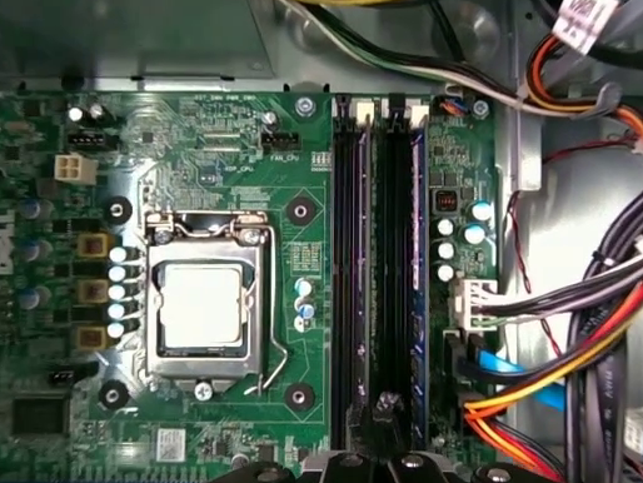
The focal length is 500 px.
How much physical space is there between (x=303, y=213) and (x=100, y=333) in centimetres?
9.3

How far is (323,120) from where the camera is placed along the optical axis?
0.671ft

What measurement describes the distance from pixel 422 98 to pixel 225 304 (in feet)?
0.383

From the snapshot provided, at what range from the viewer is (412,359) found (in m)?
0.192

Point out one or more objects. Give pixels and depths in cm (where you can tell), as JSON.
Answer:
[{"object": "socket", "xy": [203, 303], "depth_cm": 19.8}, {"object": "cables", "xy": [593, 340]}, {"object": "ram", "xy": [419, 265], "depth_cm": 17.9}, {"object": "white tag", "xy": [583, 11], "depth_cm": 13.1}, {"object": "board", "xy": [194, 152], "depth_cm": 20.6}]

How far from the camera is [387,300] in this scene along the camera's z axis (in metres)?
0.198

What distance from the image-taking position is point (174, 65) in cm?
20.2

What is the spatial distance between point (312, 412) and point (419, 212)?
92 millimetres

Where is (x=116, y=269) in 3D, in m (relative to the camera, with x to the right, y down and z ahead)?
(-0.081, 0.011, 0.198)

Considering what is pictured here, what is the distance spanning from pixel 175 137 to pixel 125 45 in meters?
0.039

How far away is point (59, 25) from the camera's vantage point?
0.167 metres

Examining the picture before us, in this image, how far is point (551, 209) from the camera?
0.217 metres

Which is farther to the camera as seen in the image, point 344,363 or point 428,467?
point 344,363

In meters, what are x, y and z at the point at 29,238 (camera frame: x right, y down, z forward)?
(-0.120, -0.001, 0.207)

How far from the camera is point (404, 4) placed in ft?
0.599

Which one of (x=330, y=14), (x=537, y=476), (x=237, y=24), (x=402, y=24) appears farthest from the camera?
(x=402, y=24)

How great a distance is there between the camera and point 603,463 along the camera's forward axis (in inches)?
5.53

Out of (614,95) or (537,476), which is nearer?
(537,476)
